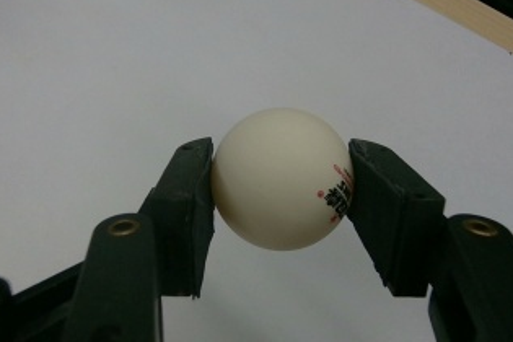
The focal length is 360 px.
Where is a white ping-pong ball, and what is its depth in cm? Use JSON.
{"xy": [282, 176], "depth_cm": 8.0}
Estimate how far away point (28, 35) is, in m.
0.24
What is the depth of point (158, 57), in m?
0.24
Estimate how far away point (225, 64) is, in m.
0.25
